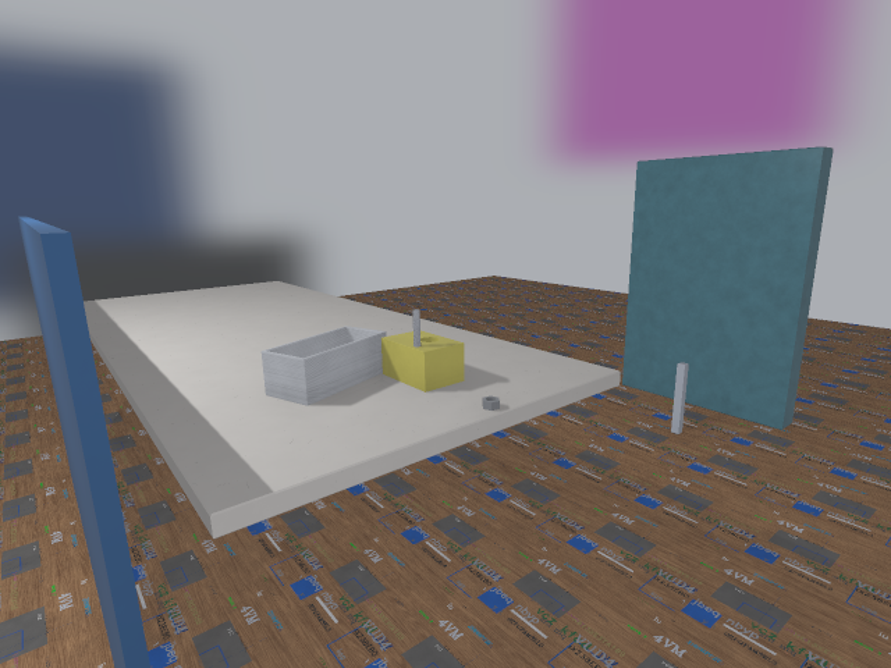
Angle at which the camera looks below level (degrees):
14 deg
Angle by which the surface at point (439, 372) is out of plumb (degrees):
0 deg
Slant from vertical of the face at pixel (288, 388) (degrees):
0 deg
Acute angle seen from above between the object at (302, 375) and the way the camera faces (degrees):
32 deg
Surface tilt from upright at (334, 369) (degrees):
0 deg
